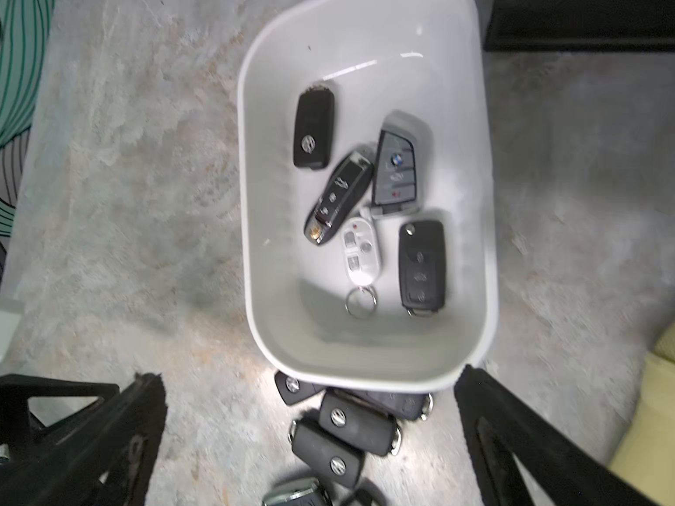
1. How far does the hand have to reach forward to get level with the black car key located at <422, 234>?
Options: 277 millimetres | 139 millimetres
139 millimetres
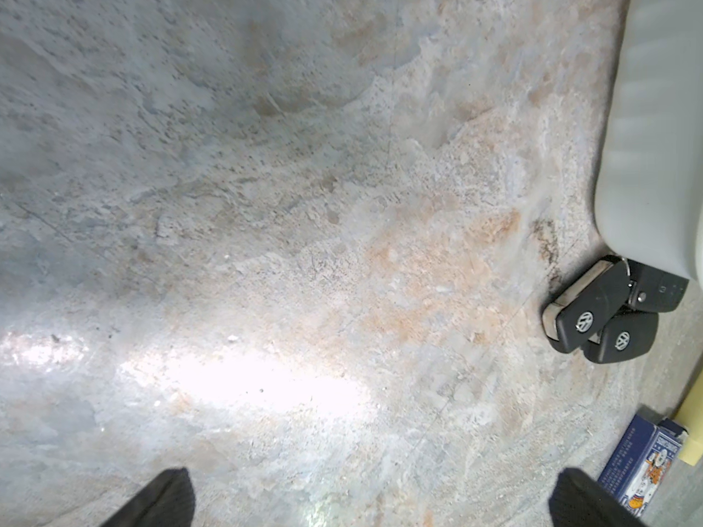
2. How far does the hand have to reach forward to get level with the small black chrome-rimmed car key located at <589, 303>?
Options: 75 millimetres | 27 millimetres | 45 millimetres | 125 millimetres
125 millimetres
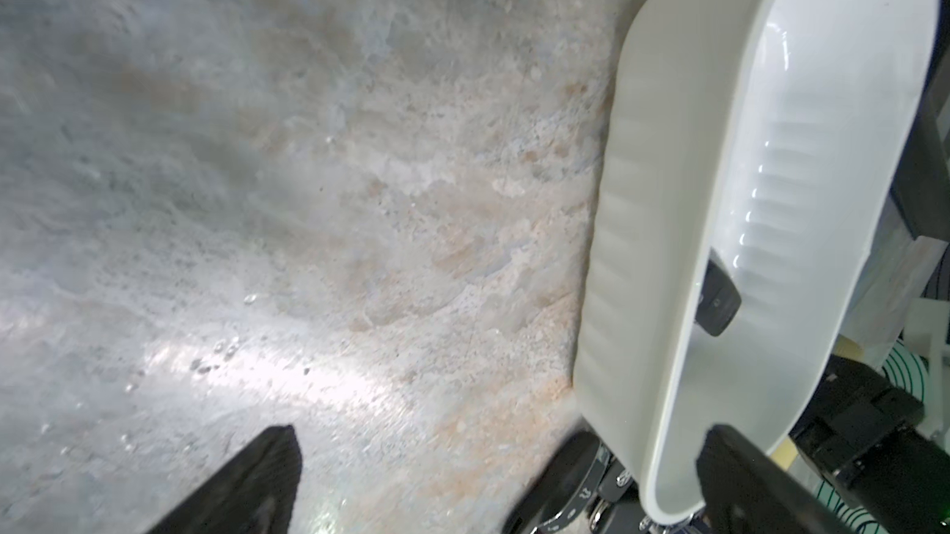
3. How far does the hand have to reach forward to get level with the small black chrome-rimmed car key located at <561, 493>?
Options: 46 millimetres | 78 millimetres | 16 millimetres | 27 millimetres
78 millimetres
